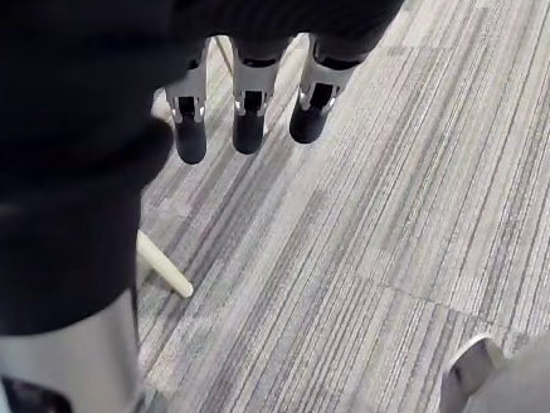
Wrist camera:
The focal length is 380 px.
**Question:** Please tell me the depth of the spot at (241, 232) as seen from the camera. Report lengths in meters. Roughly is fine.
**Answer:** 0.64

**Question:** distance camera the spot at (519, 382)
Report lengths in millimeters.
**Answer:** 102

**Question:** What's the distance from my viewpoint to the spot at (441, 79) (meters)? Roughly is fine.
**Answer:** 0.68

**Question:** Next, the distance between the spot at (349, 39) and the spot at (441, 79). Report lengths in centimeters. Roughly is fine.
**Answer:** 68

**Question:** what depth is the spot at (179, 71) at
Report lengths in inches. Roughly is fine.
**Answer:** 2

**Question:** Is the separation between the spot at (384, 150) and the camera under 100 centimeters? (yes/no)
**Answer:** yes

